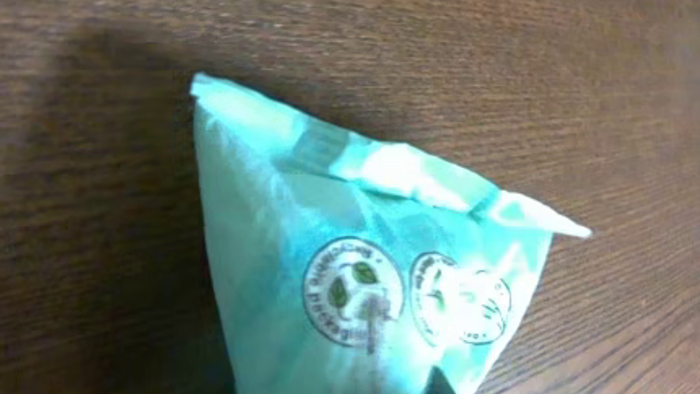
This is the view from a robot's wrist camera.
Q: Order the spot at (357, 328) and the spot at (534, 20) by distance to the camera: which is closest?
A: spot at (357, 328)
Q: Estimate the distance from the camera to the spot at (266, 142). Give it in inches. Just the number.
A: 3.2
Q: What's the z-distance of the spot at (166, 80) from the camera? Give it in inches. Just the number.
A: 3.4
Q: What depth would a depth sensor at the camera report for the spot at (5, 240)? Give it in inches. Just the number.
A: 2.8
Q: I'm trying to figure out how much farther back the spot at (538, 78) is than the spot at (407, 59). Any idea? Give it in inches. Just the number.
A: 1.3
